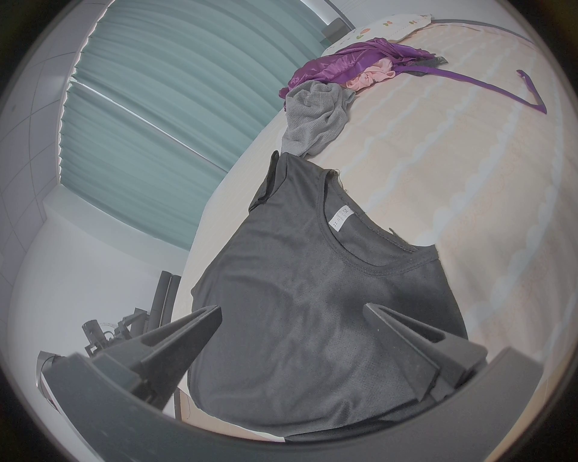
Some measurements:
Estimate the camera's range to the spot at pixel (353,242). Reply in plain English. Approximately 16.3cm.
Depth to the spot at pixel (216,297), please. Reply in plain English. About 35.3cm from the camera.
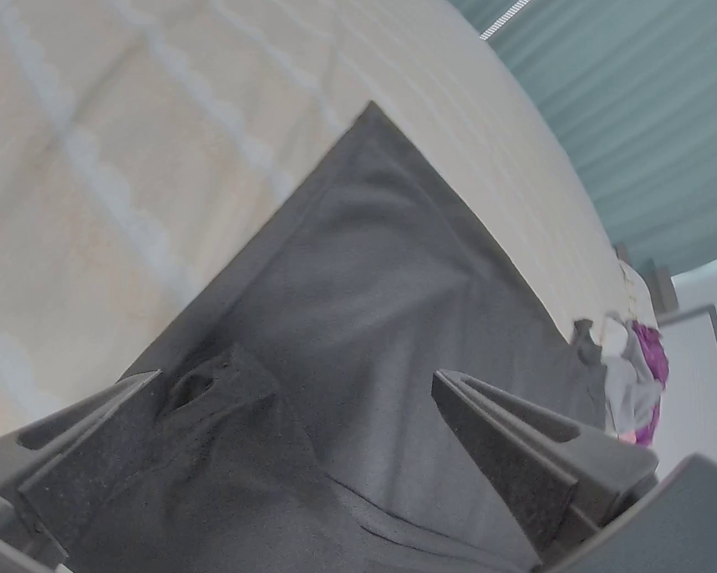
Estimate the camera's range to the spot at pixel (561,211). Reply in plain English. Approximately 53.3cm.
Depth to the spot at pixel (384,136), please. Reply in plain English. About 20.9cm from the camera.
